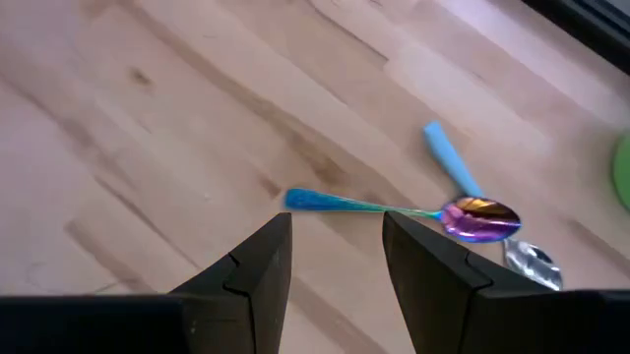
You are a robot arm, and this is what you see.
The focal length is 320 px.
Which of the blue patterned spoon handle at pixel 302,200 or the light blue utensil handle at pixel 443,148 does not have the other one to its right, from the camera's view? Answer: The light blue utensil handle
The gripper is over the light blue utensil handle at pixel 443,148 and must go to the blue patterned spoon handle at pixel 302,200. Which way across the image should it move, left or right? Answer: Left
